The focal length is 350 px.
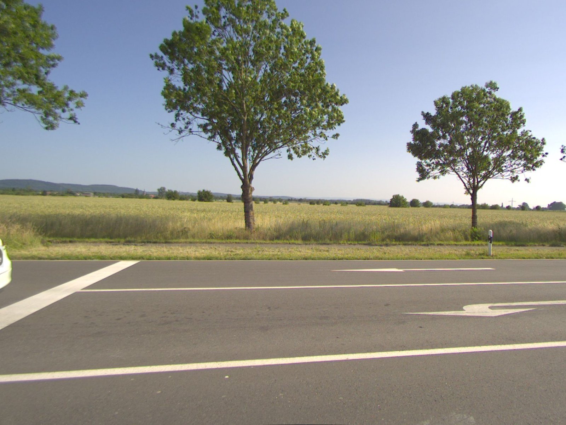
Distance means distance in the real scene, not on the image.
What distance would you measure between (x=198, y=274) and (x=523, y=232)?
24.0m

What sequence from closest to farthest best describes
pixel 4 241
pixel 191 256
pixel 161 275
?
pixel 4 241 < pixel 161 275 < pixel 191 256

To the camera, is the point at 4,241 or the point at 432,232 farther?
the point at 432,232

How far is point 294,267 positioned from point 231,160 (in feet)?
41.9

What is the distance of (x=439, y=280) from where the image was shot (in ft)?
23.9

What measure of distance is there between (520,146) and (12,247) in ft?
72.2

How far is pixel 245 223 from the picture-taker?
1978 centimetres

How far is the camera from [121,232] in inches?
732

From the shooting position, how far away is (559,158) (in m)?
25.2

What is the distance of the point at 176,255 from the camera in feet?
35.0

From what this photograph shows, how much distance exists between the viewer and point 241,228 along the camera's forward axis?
63.5 ft

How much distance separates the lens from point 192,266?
8.72 meters

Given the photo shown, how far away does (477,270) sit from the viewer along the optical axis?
877 centimetres

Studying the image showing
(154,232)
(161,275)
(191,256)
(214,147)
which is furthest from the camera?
(214,147)

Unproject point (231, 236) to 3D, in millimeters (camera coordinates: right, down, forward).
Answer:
(-2681, 1234, 18575)

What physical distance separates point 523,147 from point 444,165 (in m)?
4.75

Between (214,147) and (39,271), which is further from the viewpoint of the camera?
(214,147)

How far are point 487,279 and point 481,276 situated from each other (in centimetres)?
40

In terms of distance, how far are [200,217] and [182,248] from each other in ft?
36.1

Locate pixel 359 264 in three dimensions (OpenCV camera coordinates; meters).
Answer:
(2.14, 1.39, 9.63)

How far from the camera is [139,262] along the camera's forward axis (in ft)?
30.3

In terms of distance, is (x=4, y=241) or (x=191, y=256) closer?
(x=4, y=241)

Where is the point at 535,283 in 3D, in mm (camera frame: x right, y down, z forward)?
(5457, 1466, 7158)
